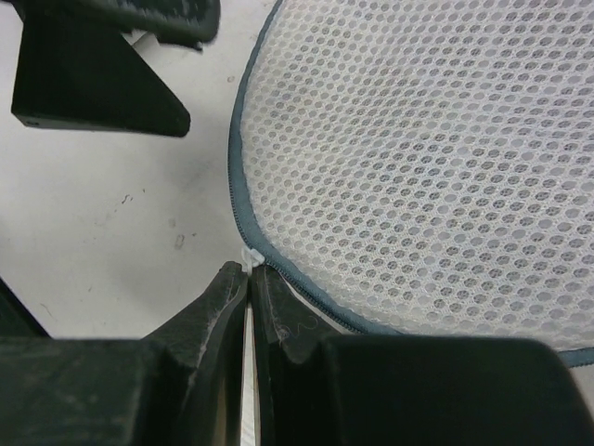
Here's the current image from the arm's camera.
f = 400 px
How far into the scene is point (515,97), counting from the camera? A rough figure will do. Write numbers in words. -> Sixteen centimetres
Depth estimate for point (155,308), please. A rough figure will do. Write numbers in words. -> Twenty-seven centimetres
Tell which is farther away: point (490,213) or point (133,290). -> Point (133,290)
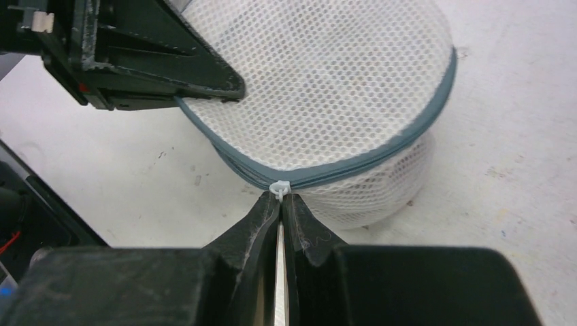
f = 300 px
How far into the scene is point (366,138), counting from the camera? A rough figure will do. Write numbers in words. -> Fifteen centimetres
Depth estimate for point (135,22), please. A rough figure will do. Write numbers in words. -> Sixteen centimetres
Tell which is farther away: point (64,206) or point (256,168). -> Point (64,206)
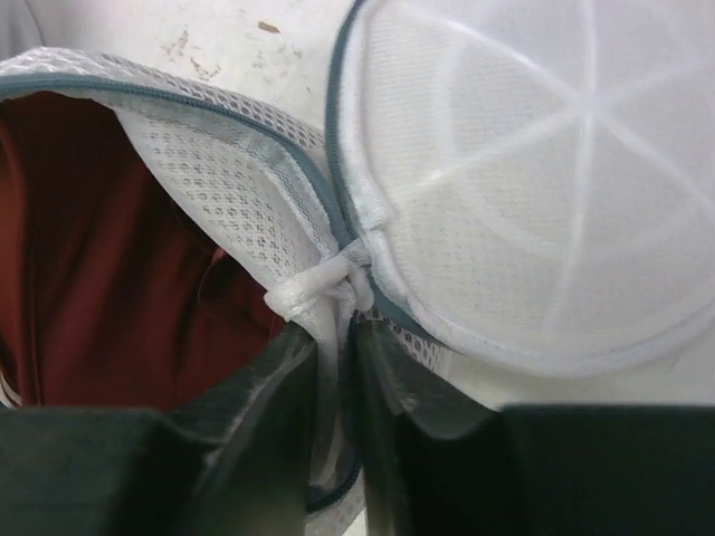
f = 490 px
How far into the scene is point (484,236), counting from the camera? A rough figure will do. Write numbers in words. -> Seventeen centimetres
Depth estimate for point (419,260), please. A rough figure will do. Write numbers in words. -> Sixteen centimetres
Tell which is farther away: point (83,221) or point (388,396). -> Point (83,221)
